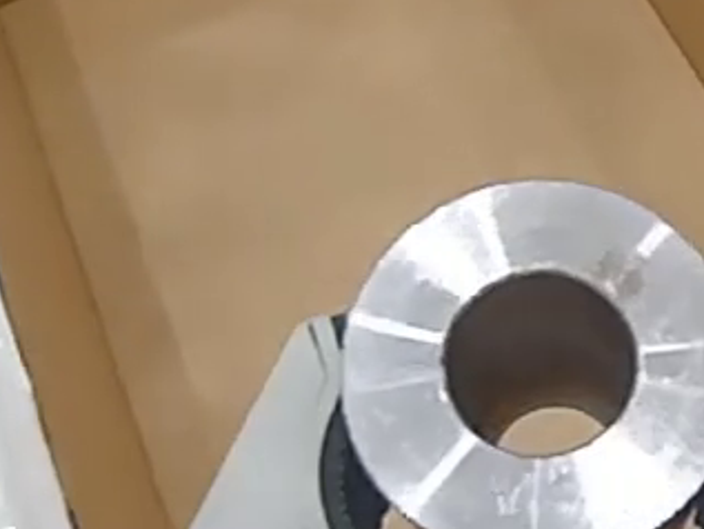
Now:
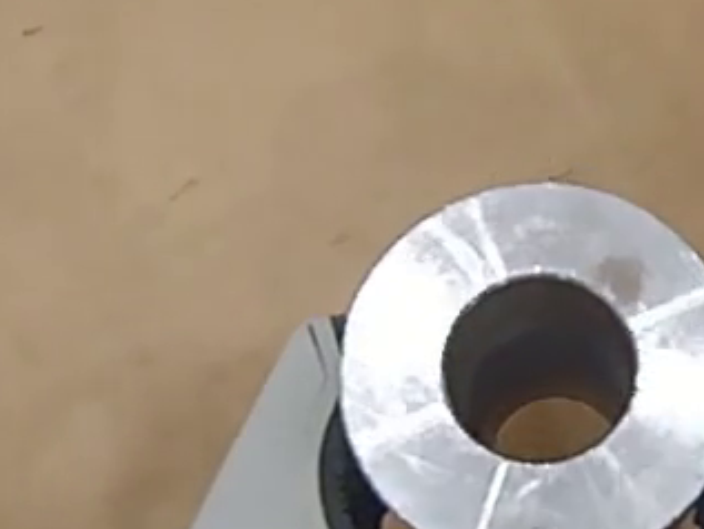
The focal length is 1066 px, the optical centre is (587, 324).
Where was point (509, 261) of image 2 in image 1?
moved
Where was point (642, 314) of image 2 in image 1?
moved
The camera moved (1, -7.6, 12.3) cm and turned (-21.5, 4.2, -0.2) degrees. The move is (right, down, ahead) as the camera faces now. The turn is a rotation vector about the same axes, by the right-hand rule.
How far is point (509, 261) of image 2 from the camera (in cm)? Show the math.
In image 1: it moved, so can't triangulate
Estimated depth ≈ 10.7 cm
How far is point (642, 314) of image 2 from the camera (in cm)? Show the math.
In image 1: it moved, so can't triangulate
Estimated depth ≈ 10.6 cm
